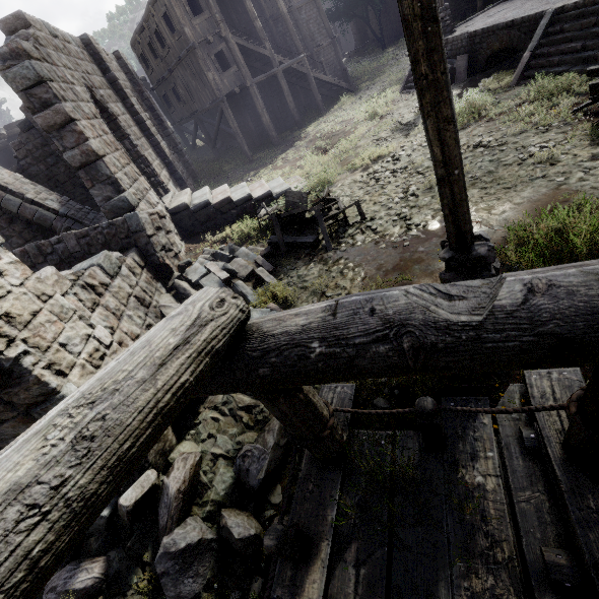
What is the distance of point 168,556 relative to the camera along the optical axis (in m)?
3.52

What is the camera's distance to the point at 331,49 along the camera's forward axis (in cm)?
2511

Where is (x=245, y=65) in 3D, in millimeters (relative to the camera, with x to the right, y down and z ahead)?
(-3316, -14391, 19734)

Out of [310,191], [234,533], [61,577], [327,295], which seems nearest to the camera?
[234,533]

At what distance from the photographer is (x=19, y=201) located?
48.3ft

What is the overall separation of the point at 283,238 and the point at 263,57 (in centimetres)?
1859

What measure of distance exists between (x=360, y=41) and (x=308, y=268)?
157 ft

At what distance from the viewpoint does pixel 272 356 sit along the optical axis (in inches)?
79.6

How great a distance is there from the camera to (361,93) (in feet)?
73.4

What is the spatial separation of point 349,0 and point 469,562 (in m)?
43.0

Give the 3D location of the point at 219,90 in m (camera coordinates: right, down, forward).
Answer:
(-4.77, -12.55, 19.37)

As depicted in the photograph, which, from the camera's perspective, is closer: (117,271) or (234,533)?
(234,533)

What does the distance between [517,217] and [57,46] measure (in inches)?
531

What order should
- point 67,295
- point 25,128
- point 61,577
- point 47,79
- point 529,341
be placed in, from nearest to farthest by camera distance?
point 529,341 → point 61,577 → point 67,295 → point 47,79 → point 25,128

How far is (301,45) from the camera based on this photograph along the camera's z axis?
21408 mm

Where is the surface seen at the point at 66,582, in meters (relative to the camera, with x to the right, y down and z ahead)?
(-2.62, 3.18, 3.79)

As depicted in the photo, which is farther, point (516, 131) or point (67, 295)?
point (516, 131)

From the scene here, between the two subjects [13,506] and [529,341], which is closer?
[13,506]

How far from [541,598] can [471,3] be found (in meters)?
41.1

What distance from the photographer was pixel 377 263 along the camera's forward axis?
6.71m

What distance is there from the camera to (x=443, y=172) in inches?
134

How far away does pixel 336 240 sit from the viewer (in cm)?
823

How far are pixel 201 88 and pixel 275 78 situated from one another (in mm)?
5960
